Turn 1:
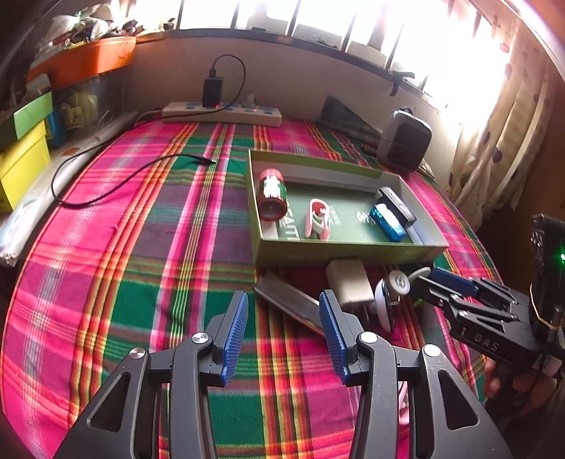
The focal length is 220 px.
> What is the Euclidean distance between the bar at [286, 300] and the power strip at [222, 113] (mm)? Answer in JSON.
{"value_mm": 395}
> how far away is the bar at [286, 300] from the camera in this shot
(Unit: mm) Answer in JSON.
{"value_mm": 156}
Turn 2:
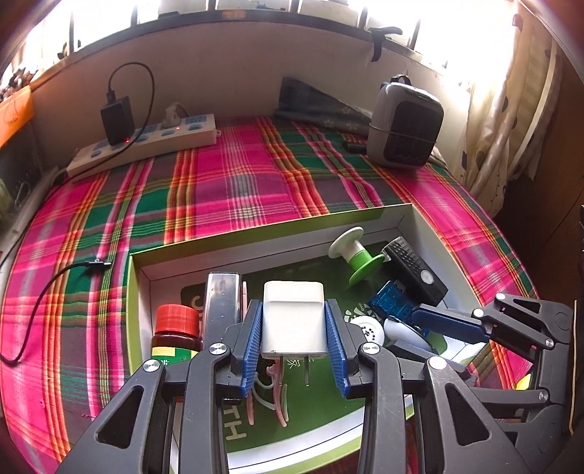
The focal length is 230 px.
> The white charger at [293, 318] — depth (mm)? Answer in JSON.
{"value_mm": 107}
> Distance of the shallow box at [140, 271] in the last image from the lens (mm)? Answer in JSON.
{"value_mm": 133}
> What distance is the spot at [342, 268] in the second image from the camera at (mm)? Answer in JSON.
{"value_mm": 179}
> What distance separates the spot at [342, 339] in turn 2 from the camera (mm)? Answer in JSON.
{"value_mm": 83}
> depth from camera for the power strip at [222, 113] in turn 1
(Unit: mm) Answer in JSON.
{"value_mm": 378}
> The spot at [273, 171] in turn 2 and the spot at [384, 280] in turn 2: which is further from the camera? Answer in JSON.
{"value": "spot at [273, 171] in turn 2"}
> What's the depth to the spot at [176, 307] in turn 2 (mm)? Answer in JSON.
{"value_mm": 114}
